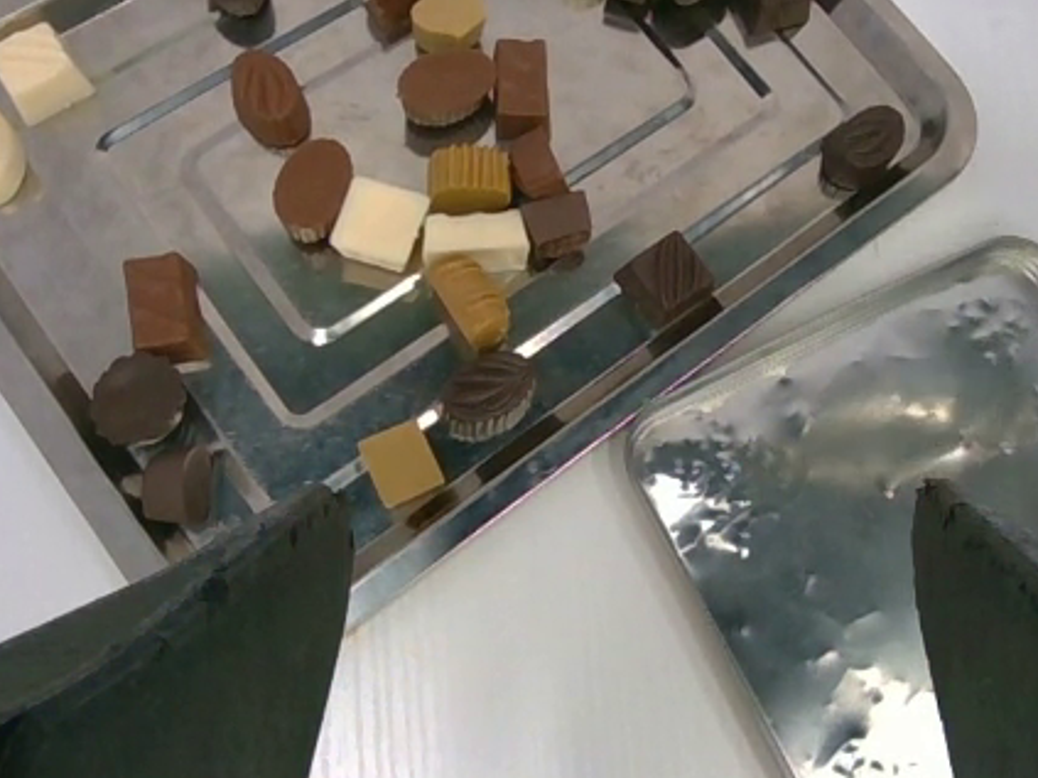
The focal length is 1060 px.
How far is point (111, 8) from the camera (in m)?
0.39
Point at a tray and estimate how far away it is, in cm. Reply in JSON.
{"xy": [693, 111], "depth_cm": 40.8}
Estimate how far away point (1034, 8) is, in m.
0.44
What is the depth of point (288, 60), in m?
0.39
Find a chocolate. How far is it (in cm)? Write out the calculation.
Pixel: (268, 94)
Endpoints: (244, 52), (291, 147)
Span in the image = sqrt((291 - 244)^2 + (147 - 52)^2) = 106 px
Real span: about 3.8 cm
Depth = focal length * real span / span in the image = 1060 * 3.8 / 106 = 38.0 cm
